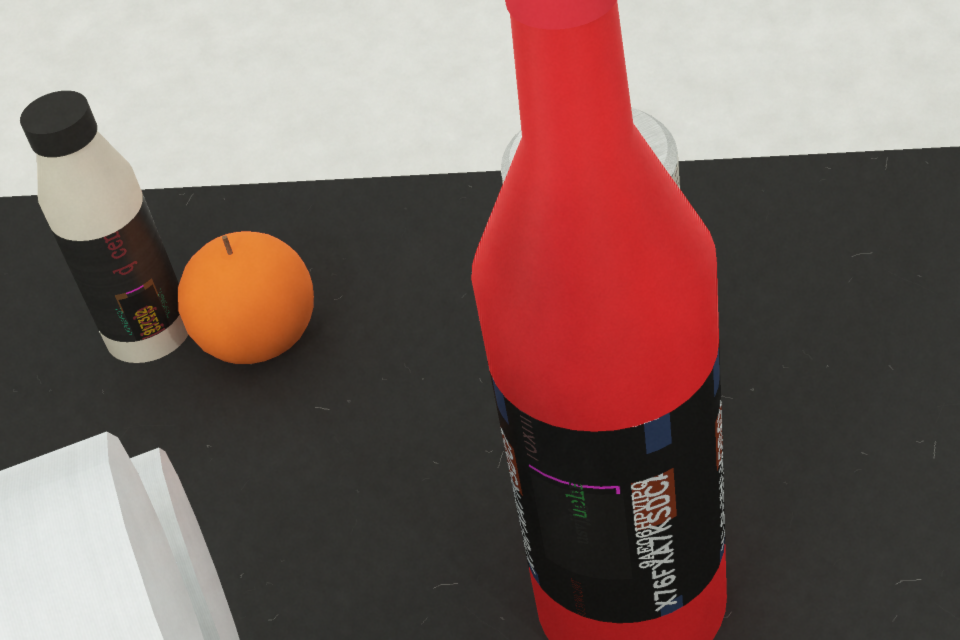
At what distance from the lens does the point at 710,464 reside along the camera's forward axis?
19.50 inches

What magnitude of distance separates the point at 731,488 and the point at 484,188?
23.3 centimetres

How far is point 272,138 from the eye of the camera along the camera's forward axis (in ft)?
6.394

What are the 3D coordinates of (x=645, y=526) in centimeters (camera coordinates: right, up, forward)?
(5.5, -6.9, 49.2)

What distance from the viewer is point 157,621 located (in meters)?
0.265

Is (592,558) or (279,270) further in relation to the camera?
(279,270)

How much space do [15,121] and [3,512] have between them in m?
1.894

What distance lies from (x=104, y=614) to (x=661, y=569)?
0.930 feet

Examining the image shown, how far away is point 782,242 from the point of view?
2.343ft

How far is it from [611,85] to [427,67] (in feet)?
5.400

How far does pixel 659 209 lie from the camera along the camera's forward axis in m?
0.423

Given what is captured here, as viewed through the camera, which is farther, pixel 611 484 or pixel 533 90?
pixel 611 484

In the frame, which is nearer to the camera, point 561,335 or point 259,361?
point 561,335

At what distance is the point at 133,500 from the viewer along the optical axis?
0.980ft

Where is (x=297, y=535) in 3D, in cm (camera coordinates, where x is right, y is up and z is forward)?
(-7.9, -9.3, 63.1)

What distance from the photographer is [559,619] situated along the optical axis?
552 mm

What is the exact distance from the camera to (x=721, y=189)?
2.448 feet
